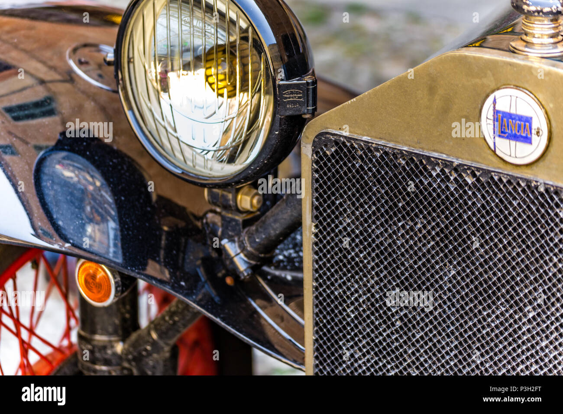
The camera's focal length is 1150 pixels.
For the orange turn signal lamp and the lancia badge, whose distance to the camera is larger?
orange turn signal lamp
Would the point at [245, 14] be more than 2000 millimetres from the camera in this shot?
No.
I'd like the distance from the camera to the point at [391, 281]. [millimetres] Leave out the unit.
955
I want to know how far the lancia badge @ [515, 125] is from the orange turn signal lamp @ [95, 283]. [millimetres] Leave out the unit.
487
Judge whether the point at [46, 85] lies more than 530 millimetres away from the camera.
Yes.
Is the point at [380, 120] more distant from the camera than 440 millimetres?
Yes.
